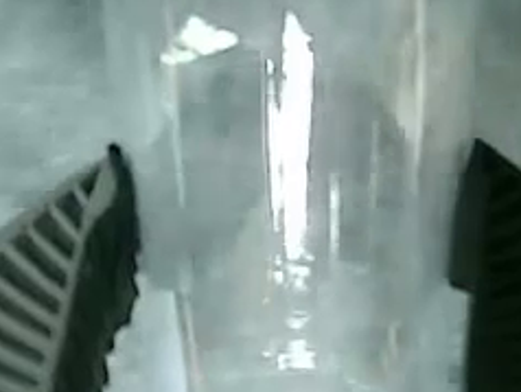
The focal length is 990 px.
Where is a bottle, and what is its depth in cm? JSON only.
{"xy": [292, 62], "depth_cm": 12.1}
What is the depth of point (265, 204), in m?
0.128
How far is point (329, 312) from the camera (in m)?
0.133
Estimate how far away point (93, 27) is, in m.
0.134
